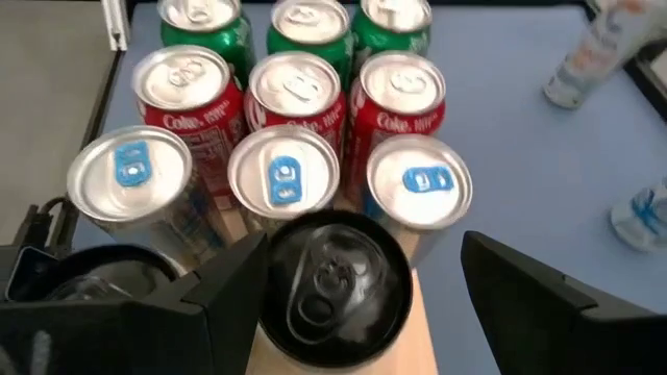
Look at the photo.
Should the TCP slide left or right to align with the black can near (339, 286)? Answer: left
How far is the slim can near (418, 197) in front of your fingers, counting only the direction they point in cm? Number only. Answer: 5.5
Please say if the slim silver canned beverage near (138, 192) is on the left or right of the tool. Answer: left
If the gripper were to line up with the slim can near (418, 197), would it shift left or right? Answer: right
